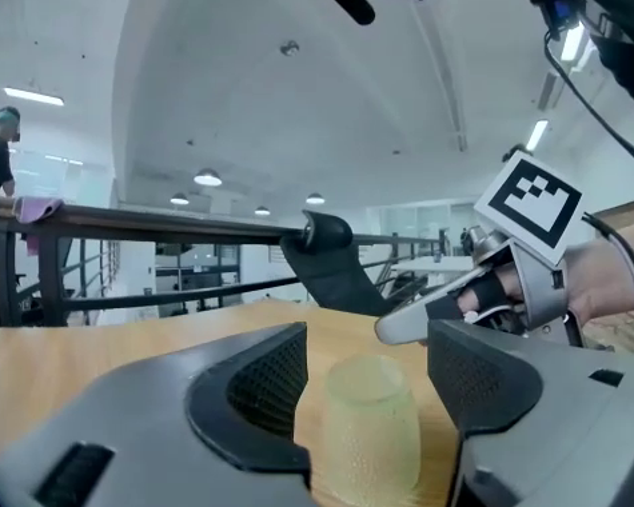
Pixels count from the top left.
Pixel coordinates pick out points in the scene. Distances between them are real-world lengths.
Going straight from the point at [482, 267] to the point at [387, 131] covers 4.23 meters.
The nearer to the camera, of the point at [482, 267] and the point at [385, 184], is the point at [482, 267].
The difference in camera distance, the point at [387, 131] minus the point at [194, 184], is -1.66 meters.
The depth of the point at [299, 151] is 4.19 meters.
